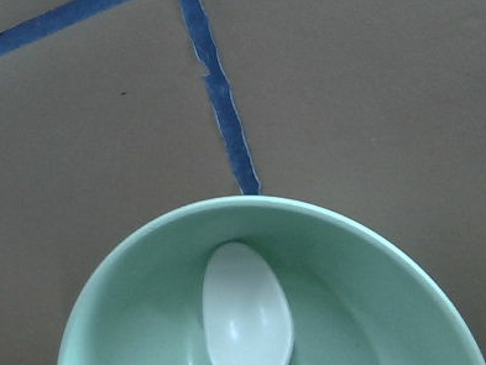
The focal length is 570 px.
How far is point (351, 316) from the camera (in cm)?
21.1
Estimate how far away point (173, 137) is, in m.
0.238
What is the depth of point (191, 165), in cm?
23.6
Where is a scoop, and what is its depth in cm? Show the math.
Position in the image: (247, 326)
Endpoints: (203, 321), (291, 321)
Size in pixels = 291 - 203 = 88 px
True size: about 3.3 cm
Distance from the camera = focal length * true size / size in pixels = 570 * 3.3 / 88 = 21.4 cm
